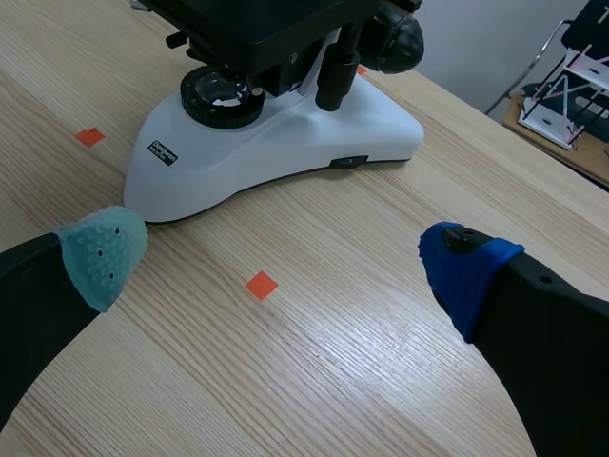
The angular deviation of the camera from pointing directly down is 33°.
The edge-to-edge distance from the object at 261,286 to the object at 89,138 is 196 millimetres.
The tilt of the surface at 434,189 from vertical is 90°.
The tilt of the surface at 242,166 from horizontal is 83°.
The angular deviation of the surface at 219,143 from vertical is 62°.
